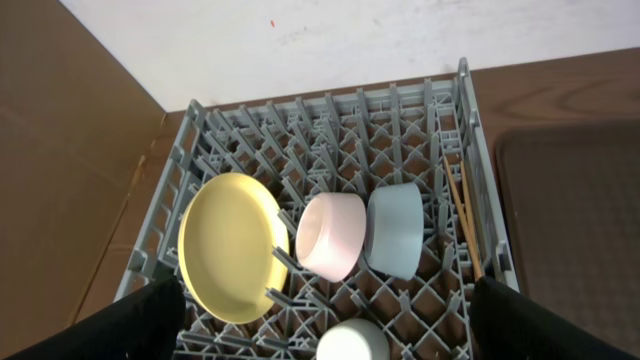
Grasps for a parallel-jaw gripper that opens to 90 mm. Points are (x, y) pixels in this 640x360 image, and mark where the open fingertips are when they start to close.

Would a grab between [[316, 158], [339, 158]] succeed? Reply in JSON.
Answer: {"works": true}

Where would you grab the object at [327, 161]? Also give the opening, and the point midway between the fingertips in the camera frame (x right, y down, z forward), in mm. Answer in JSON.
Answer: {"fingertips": [[317, 163], [338, 157]], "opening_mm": 37, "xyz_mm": [9, -34, 553]}

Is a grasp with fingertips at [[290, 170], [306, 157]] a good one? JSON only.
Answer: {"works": true}

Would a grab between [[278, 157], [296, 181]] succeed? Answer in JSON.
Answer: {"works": false, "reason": "slips"}

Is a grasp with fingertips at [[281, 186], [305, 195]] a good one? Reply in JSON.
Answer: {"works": true}

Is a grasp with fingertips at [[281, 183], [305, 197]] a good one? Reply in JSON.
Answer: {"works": true}

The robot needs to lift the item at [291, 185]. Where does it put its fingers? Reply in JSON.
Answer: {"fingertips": [[278, 194], [307, 187]]}

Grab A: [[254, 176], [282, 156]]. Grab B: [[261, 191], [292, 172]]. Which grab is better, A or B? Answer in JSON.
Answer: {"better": "A", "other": "misses"}

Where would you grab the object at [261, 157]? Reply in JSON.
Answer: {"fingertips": [[259, 172], [276, 160]]}

